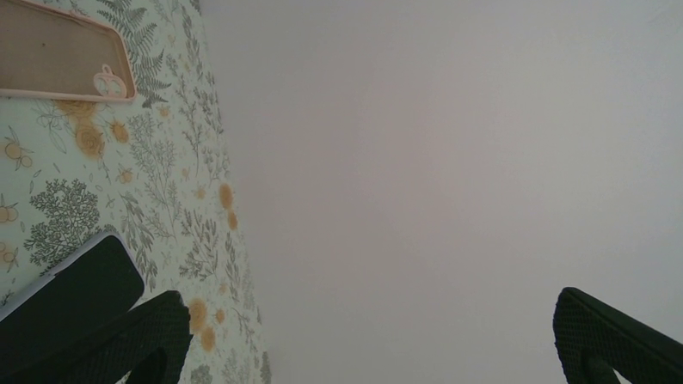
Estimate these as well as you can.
Which way should I jog the tool to line it up with the pink phone case at (64, 53), left or right?
Answer: left
how far do the fingers have to go forward to get to the pink phone case at (64, 53)
Answer: 25.5 cm
